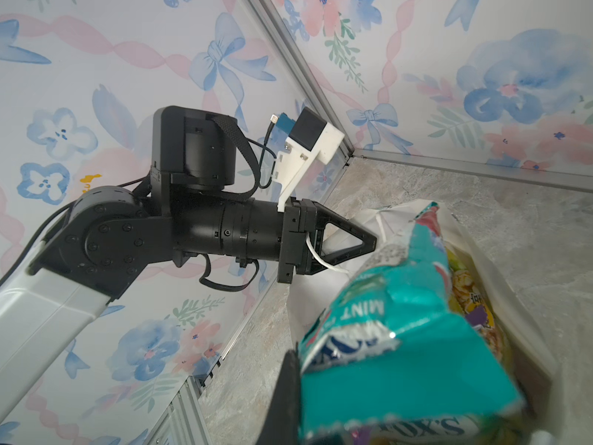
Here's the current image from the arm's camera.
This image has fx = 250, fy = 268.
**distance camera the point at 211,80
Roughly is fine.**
roughly 50 centimeters

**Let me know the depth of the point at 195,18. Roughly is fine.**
roughly 46 centimeters

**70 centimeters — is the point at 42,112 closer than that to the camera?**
yes

